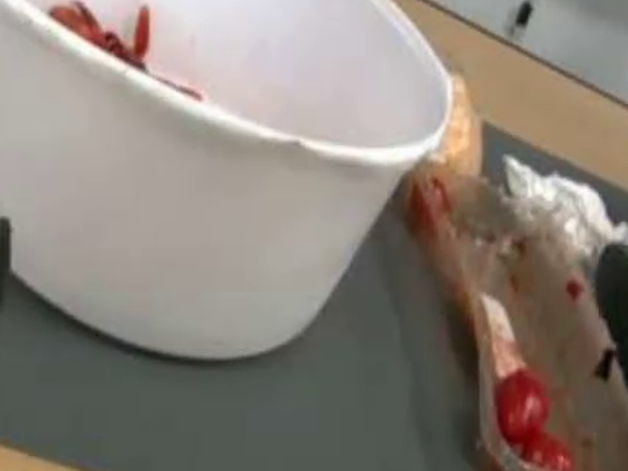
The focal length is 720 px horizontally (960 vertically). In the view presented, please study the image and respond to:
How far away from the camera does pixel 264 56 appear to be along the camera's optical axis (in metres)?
0.395

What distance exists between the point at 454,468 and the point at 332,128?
0.460ft

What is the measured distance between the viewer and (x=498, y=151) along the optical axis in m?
0.598

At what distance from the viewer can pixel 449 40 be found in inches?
30.30

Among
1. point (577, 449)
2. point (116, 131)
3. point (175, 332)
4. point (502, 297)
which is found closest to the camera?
point (116, 131)

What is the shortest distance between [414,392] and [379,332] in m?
0.030

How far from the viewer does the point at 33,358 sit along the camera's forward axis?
9.80 inches

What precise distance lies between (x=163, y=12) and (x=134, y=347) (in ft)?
0.582

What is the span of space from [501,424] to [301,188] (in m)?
0.123

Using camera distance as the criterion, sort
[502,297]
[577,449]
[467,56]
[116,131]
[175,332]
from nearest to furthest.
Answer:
[116,131], [175,332], [577,449], [502,297], [467,56]

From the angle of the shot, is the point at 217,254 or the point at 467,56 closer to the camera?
the point at 217,254

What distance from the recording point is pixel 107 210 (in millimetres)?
240

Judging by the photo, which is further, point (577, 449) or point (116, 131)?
point (577, 449)

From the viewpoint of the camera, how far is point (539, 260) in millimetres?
454

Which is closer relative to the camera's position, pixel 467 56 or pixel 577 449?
pixel 577 449

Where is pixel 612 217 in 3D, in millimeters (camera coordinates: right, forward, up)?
(248, 621, 11)

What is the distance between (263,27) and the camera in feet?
1.299

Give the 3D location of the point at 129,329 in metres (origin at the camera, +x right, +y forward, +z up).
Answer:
(-0.071, 0.267, -0.027)

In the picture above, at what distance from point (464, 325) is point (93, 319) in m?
0.205

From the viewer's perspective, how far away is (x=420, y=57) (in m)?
0.344

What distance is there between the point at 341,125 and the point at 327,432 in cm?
12.7

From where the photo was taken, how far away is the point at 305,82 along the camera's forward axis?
15.07 inches

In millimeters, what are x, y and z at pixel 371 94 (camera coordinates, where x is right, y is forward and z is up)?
(28, 357, 52)
